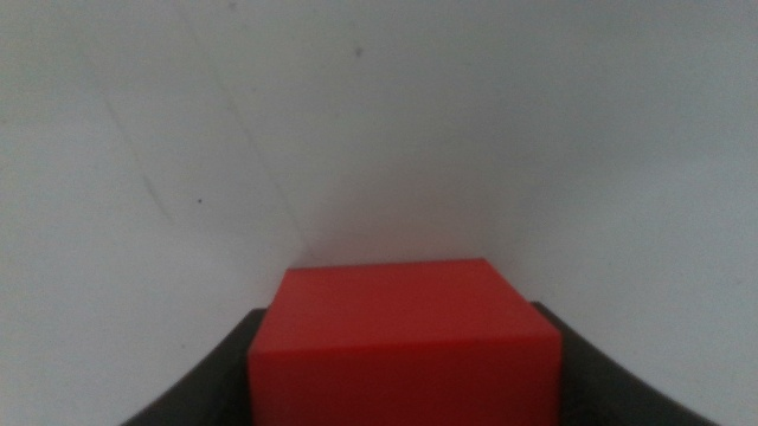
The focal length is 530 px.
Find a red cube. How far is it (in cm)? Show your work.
Position in the image: (409, 343)
Opposite edges: (254, 342), (559, 342)
Size in the image = 559 - 254 = 305 px
True size ≈ 5.4 cm
Depth = focal length * true size / size in the image = 530 * 5.4 / 305 = 9.4 cm
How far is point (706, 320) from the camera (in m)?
0.147
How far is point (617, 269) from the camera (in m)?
0.141
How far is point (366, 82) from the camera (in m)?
0.127
